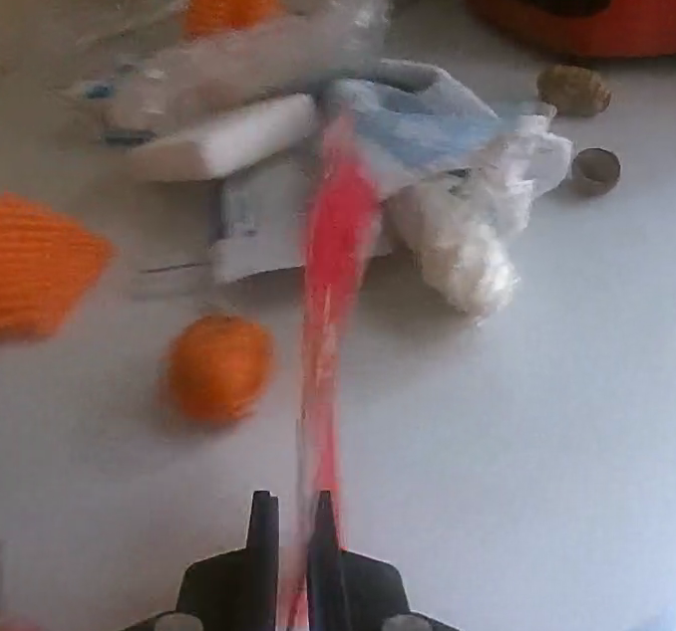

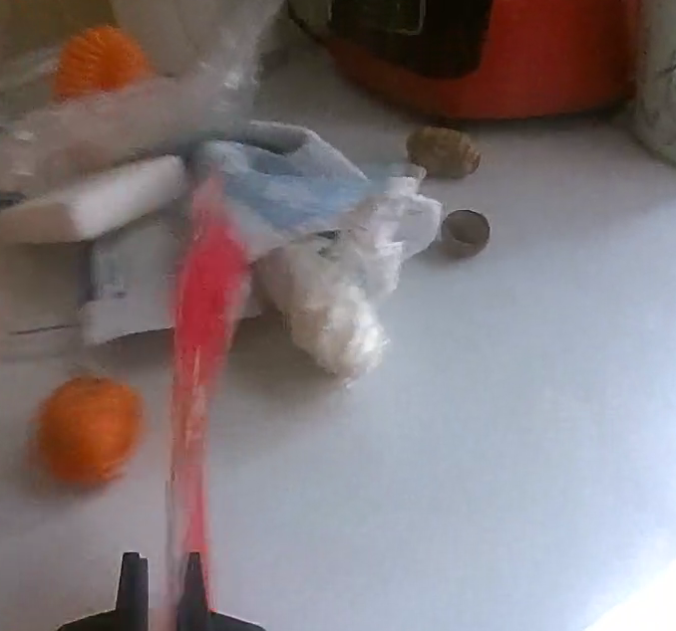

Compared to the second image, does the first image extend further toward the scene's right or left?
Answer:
left
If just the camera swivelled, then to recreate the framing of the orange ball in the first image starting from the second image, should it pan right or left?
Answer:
left
